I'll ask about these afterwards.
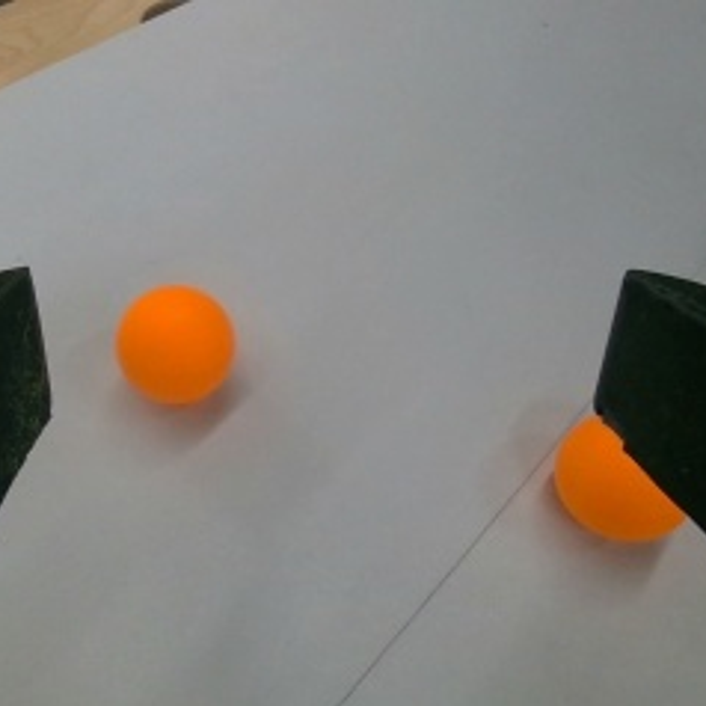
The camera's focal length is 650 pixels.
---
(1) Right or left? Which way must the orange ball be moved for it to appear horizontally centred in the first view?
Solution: Right
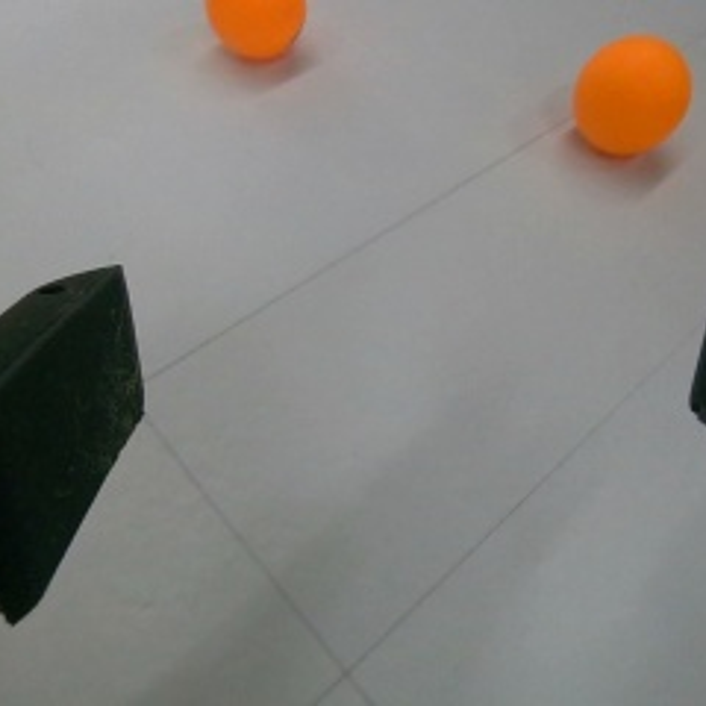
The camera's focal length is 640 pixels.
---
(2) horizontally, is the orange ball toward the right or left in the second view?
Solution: Right
